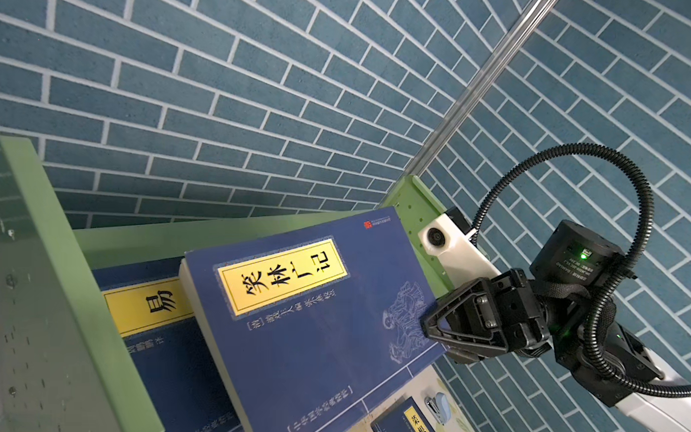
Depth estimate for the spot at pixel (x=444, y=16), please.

Measured from the camera, the spot at pixel (x=444, y=16) is 67 centimetres away.

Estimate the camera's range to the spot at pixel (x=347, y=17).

The depth of the spot at pixel (x=347, y=17) is 56 centimetres.

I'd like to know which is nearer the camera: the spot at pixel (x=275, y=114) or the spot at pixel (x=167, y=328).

Of the spot at pixel (x=167, y=328) and the spot at pixel (x=275, y=114), the one nearer the lens is the spot at pixel (x=167, y=328).

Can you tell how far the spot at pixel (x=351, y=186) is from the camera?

The photo places the spot at pixel (x=351, y=186) at a depth of 88 centimetres.

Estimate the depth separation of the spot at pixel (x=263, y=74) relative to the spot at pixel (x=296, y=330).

The depth gap between the spot at pixel (x=296, y=330) and the farther spot at pixel (x=263, y=74) is 35 centimetres.

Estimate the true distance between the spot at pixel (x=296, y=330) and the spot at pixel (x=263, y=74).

In the real scene, the spot at pixel (x=296, y=330) and the spot at pixel (x=263, y=74) are separated by 45 centimetres, point to point.

